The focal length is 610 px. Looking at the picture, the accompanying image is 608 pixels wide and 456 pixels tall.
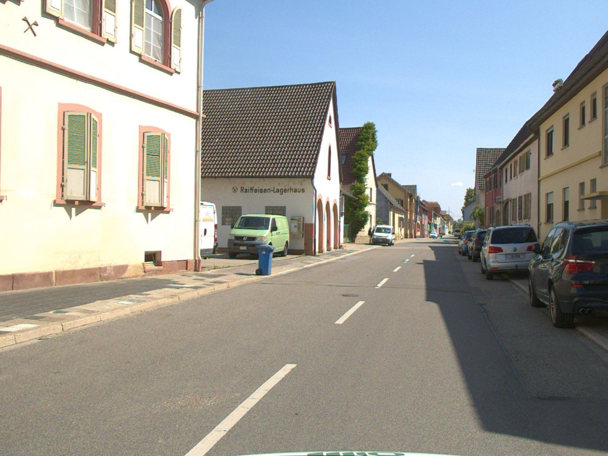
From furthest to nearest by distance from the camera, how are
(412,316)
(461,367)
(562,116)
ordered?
(562,116)
(412,316)
(461,367)

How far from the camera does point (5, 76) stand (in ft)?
39.6

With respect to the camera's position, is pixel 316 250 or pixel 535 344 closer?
pixel 535 344

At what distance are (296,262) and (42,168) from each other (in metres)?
15.0

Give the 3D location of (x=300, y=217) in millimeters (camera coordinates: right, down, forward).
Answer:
(-215, -559, 32662)

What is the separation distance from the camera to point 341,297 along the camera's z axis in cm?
1361

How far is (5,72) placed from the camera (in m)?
12.1

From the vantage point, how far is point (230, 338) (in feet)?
27.9

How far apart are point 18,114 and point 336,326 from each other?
25.3ft

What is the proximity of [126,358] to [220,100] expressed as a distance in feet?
111

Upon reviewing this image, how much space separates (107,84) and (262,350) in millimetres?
9487

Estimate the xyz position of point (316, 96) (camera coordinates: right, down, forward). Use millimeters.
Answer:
(763, -7606, 37189)

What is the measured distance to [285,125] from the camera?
35702 millimetres

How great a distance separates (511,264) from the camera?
1856 centimetres

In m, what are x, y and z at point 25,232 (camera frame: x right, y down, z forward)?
(-5.62, 0.09, 12.57)

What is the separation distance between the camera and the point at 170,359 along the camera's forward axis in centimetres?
726

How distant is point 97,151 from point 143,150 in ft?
5.93

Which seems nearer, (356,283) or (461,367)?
(461,367)

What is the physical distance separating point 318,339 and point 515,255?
11942 millimetres

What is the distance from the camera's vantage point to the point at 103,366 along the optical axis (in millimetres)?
6669

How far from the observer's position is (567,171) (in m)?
25.5

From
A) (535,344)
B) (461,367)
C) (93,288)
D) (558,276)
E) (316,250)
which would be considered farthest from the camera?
(316,250)

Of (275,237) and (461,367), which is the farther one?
(275,237)
